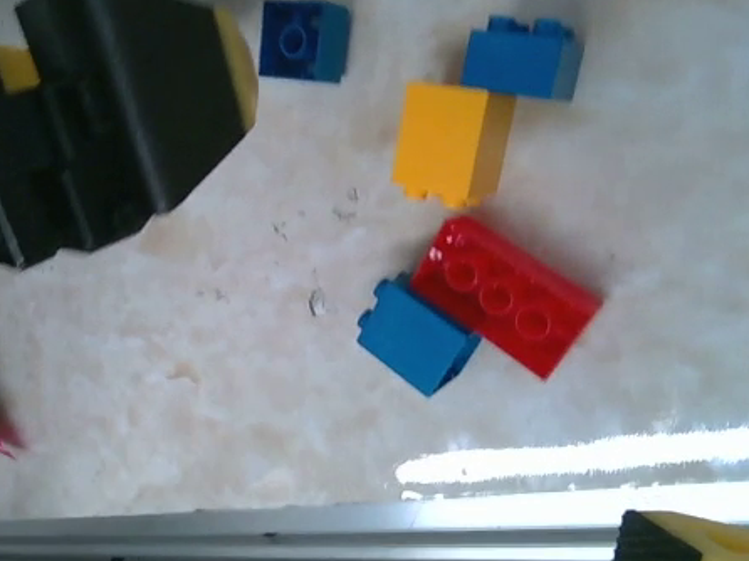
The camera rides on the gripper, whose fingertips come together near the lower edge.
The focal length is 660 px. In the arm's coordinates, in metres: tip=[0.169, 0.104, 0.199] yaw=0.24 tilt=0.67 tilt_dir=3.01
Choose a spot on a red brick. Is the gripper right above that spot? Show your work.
Red brick: at (506, 296)
Spot straight below the gripper: (595, 304)
Offset right in the picture ≈ -0.031 m
Offset up in the picture ≈ 0.000 m
Picture right, in the arm's axes = (cos(yaw), sin(yaw)) = (cos(0.24), sin(0.24)) = (0.971, 0.238)
Picture up, in the arm's axes = (-sin(yaw), cos(yaw)) = (-0.238, 0.971)
Move = offset right · picture right + offset up · picture up = -0.031 · (0.971, 0.238) + 0.000 · (-0.238, 0.971) = (-0.030, -0.007) m
New position = tip + move = (0.169, 0.104) + (-0.030, -0.007) = (0.139, 0.097) m
Length of the move = √((-0.030)² + (-0.007)²) = 0.031 m
Lined up (within 0.02 m)? 0.031 ≥ 0.02, so no
